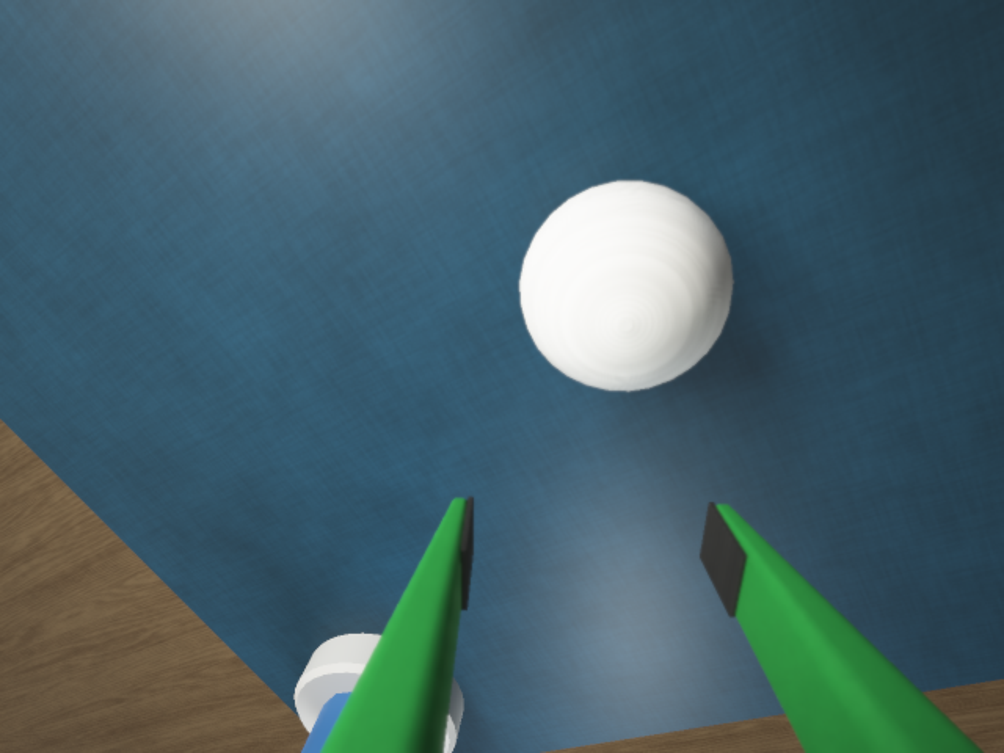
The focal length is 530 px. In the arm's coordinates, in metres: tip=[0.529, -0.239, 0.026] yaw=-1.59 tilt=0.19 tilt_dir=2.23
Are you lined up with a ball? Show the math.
Ball: at (626, 286)
Going straight down, the gripper lands at: (593, 381)
Offset right in the image: about 0.003 m
Offset up in the image: about 0.052 m
Image right, in the arm's axes = (cos(yaw), sin(yaw)) = (cos(-1.59), sin(-1.59)) = (-0.019, -1.000)
Image up, in the arm's axes = (-sin(yaw), cos(yaw)) = (1.000, -0.019)
Move = offset right * image right + offset up * image up = 0.003 * (-0.019, -1.000) + 0.052 * (1.000, -0.019) = (0.052, -0.004) m
New position = tip + move = (0.529, -0.239) + (0.052, -0.004) = (0.581, -0.243) m
Distance to move = sqrt(0.052^2 + (-0.004)^2) = 0.052 m
Lined up (within 0.02 m)? 0.052 >= 0.02, so no
